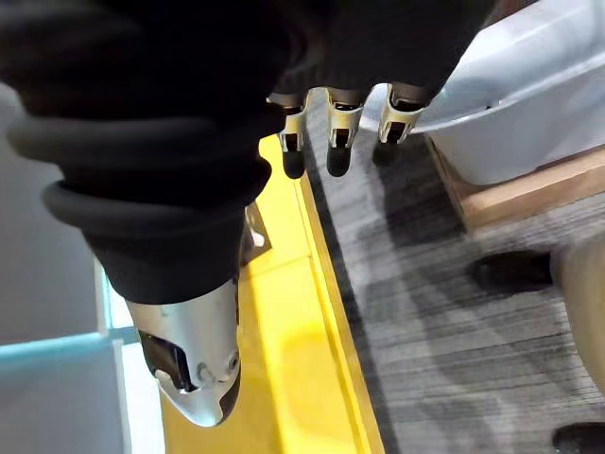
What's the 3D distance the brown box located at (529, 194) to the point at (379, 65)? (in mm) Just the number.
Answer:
459
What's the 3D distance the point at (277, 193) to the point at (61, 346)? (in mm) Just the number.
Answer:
750
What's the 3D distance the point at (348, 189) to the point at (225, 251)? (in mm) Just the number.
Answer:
637
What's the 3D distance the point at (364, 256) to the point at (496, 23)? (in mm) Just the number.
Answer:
494
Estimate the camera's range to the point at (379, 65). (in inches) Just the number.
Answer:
2.5
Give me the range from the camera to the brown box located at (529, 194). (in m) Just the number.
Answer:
0.402
